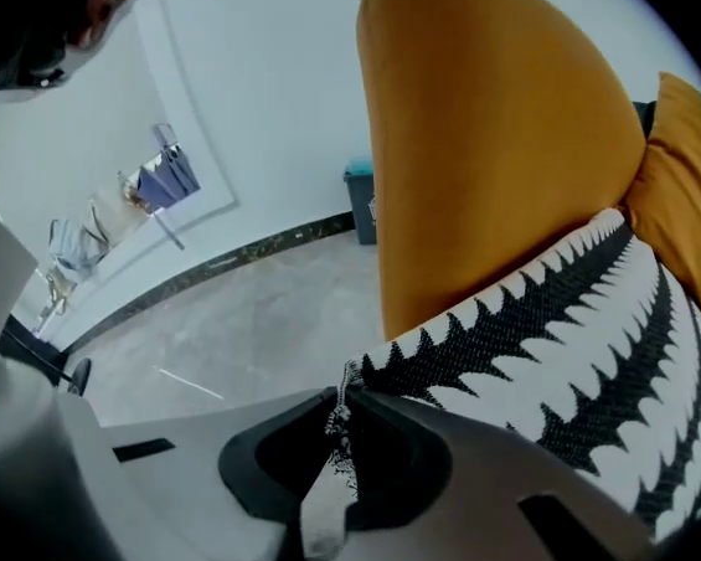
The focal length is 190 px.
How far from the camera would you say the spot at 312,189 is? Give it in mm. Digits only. 770
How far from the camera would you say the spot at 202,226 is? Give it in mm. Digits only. 702
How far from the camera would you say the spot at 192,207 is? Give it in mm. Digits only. 629
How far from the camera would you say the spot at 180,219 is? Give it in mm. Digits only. 637
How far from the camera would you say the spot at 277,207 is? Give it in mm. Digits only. 777
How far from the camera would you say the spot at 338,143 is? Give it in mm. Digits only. 656
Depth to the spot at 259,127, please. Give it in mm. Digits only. 520
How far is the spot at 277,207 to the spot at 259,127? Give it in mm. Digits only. 339
